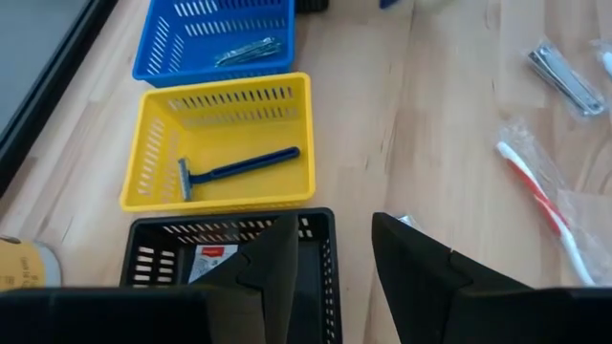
Q: On screen, relative to the blue bin seen at (196,29), is the yellow bin seen at (215,123) up or down?
A: down
Q: Name the horizontal side of the gripper, as seen in the picture, where the yellow bin seen at (215,123) is.
A: left
Q: Does shifting the blue bin seen at (196,29) leftward increase its distance from the gripper?
A: yes
